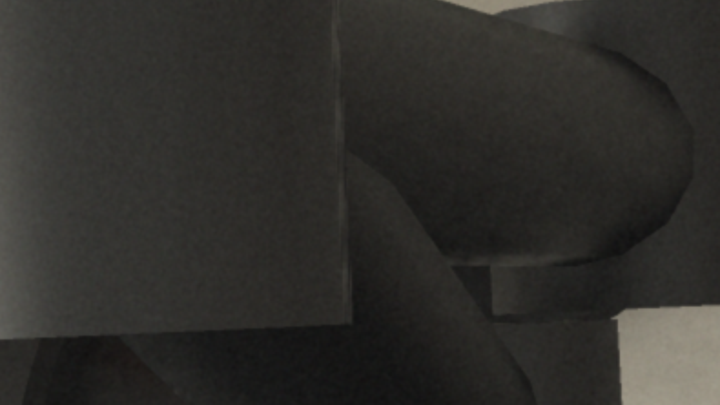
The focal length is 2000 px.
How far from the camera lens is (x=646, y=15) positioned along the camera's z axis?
0.405 m

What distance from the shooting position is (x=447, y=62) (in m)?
0.298

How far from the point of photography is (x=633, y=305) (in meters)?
0.401

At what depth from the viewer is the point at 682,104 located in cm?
40.5
